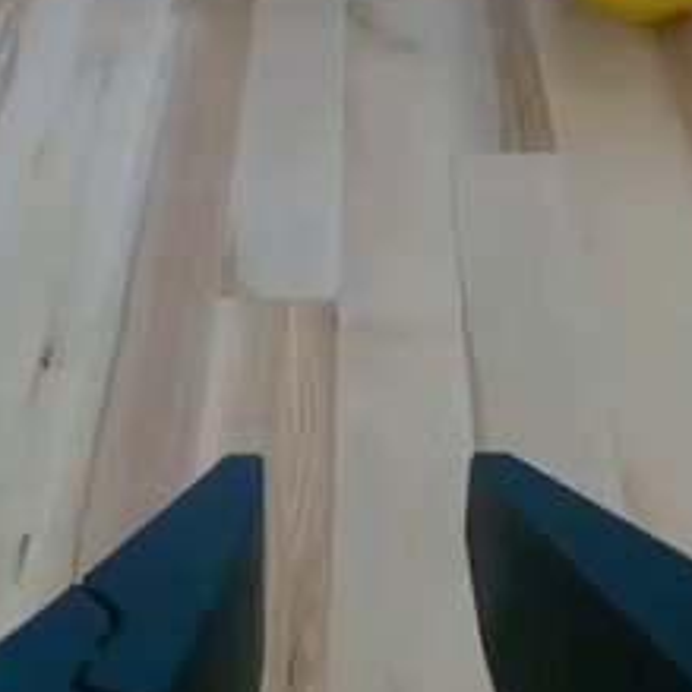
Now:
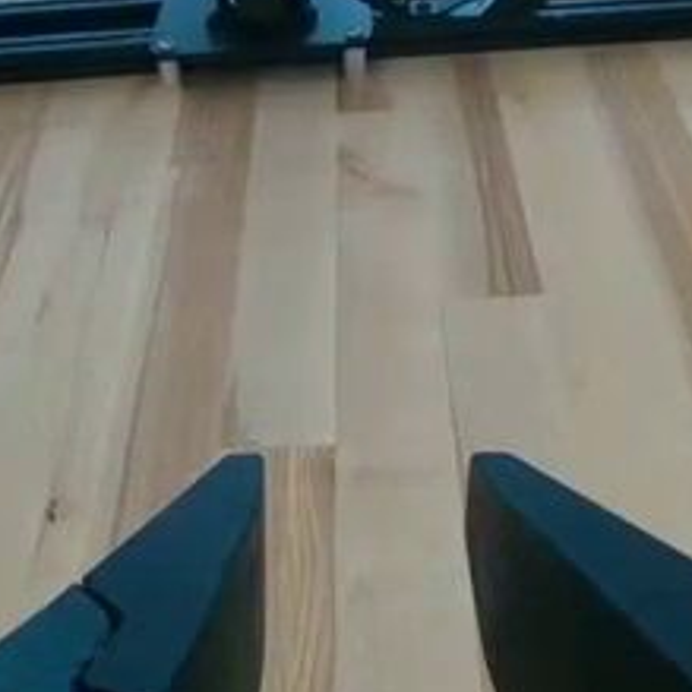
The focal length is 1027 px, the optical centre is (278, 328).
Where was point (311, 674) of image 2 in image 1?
[308, 520]
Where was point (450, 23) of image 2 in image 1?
out of view
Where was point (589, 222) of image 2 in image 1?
[607, 80]
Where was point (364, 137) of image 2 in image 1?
out of view
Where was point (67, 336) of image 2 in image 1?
[63, 184]
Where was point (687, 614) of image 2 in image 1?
on the gripper
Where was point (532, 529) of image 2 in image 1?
on the gripper
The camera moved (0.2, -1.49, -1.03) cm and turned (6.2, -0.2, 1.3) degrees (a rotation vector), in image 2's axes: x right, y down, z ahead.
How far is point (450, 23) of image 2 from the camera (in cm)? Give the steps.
Same point in image 1: out of view, so can't triangulate
Depth by eye ~ 58.0 cm
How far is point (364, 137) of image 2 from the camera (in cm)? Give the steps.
Same point in image 1: out of view, so can't triangulate
Depth by eye ~ 53.4 cm
